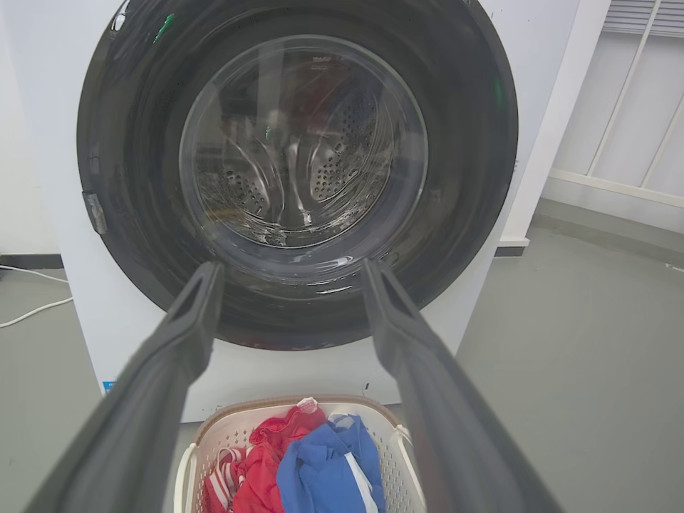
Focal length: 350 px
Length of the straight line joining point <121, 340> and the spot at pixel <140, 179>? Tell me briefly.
About 10.1 inches.

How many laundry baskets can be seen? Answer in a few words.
Just one

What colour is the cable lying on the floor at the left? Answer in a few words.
White

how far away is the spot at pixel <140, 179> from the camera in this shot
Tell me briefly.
Close to 14.3 inches.

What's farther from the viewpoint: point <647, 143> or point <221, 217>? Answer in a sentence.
Point <647, 143> is farther.

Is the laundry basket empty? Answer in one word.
No

